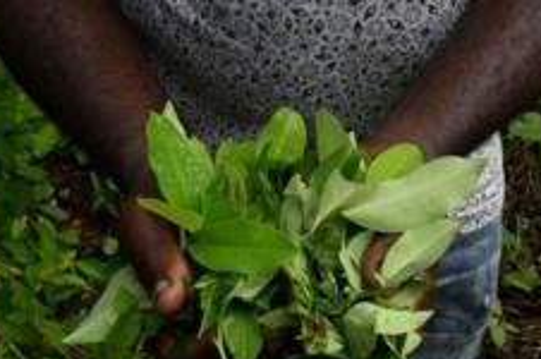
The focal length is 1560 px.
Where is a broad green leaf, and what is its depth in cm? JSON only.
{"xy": [415, 197], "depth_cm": 121.0}
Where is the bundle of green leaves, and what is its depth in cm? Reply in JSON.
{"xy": [298, 269], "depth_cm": 120.5}
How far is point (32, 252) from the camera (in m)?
1.80
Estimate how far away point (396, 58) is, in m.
1.36
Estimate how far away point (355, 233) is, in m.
1.24
